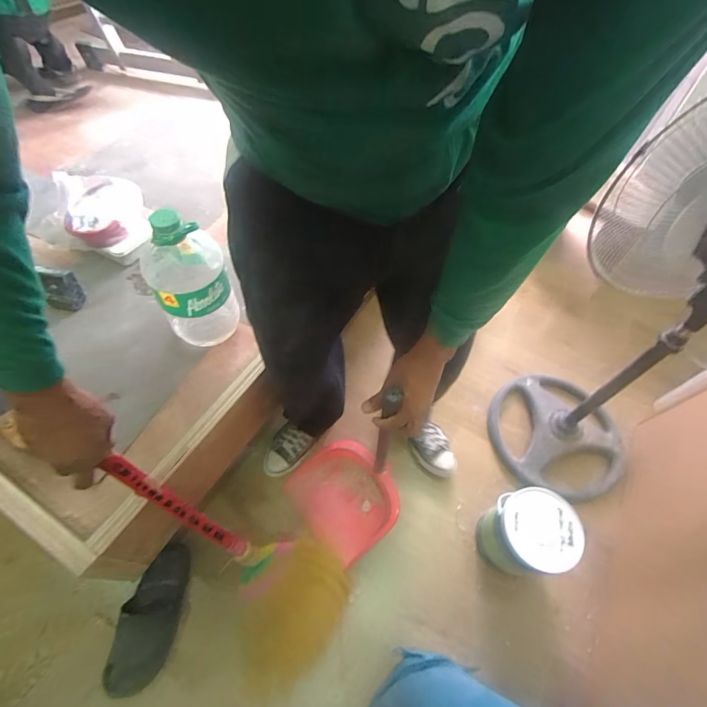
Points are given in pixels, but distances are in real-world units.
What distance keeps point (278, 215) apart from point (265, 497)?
0.80 metres

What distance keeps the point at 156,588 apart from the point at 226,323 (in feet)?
2.10

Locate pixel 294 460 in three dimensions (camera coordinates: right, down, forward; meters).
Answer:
(-0.168, 0.304, 1.065)

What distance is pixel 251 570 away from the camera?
820 millimetres

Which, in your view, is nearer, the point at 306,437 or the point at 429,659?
the point at 429,659

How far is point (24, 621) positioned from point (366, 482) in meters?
0.87

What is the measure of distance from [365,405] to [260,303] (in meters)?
0.23

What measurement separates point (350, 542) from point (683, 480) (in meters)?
0.84

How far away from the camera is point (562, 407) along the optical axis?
3.793 feet

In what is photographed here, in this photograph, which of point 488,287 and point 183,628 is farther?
point 183,628

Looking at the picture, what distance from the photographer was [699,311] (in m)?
0.70

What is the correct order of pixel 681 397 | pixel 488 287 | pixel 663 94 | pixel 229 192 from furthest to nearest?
pixel 681 397
pixel 229 192
pixel 488 287
pixel 663 94

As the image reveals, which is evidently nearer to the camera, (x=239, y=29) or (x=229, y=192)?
(x=239, y=29)

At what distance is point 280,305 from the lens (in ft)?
1.92

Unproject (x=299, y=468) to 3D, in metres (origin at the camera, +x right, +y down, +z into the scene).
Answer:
(-0.153, 0.329, 1.071)

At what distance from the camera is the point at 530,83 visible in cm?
25.3

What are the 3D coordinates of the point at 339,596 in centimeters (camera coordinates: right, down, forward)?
(-3.4, 58.9, 90.9)

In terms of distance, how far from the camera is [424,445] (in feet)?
3.58

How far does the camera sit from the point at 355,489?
3.445 feet

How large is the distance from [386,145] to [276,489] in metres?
0.93

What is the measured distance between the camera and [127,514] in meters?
0.63

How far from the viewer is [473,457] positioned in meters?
1.12

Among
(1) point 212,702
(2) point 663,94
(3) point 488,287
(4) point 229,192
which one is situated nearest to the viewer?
(2) point 663,94
